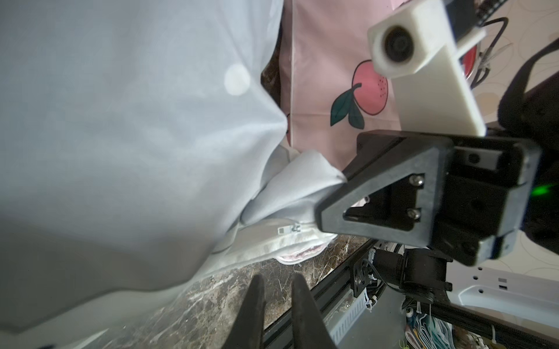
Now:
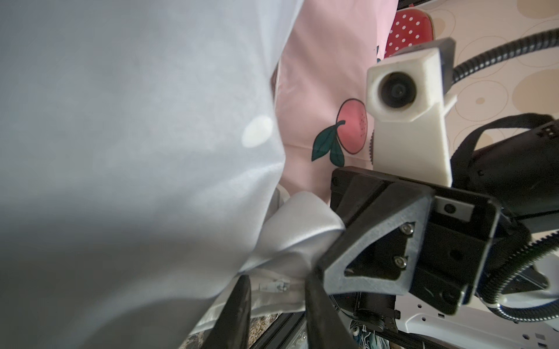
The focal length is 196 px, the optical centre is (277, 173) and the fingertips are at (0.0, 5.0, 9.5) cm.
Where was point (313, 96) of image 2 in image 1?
[326, 65]
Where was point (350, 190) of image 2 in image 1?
[363, 150]
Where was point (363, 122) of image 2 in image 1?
[382, 82]
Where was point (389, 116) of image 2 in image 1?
[395, 71]
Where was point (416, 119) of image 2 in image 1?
[421, 68]
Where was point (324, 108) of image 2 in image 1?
[339, 74]
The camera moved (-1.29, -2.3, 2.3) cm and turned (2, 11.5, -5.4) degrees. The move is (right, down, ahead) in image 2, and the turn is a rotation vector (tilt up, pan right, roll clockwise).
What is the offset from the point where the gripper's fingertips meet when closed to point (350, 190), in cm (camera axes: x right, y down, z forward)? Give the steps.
In image 1: (363, 150)
Lens distortion: small, but non-square pixels can throw off triangulation
Depth by eye ≈ 13.5 cm
Right of the camera = (x - centre x) · depth / focal length = (350 - 277) · 13.5 / 196 = 5.0 cm
Down from the camera = (y - centre y) · depth / focal length = (190 - 173) · 13.5 / 196 = 1.2 cm
From the fingertips = (right, down, depth) - fingertips = (5.0, 1.2, 13.5) - (0.0, 5.0, 9.5) = (5.0, -3.8, 4.0) cm
Would closing now pinch that exact spot? no
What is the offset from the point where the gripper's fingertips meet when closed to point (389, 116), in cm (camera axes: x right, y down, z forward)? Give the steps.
In image 1: (395, 71)
Lens distortion: small
Corrected for the turn = (395, 71) rotated by (-2, -11.5, 5.4) degrees = (353, 97)
Shift in x = 353 - 389 = -36 px
Pixels from centre = 353 - 277 = 76 px
Depth = (focal length · move right - pixels from centre · move ahead) / shift = (196 · (-1.29) - 76 · 2.3) / (-36) = (-252.84 - 174.8) / (-36) = -427.64 / (-36) = 11.9 cm
Right of the camera ≈ 6.8 cm
Down from the camera ≈ -3.3 cm
From the fingertips = (right, down, depth) - fingertips = (6.8, -3.3, 11.9) - (0.0, 5.0, 9.5) = (6.8, -8.3, 2.4) cm
Would closing now pinch that exact spot? no
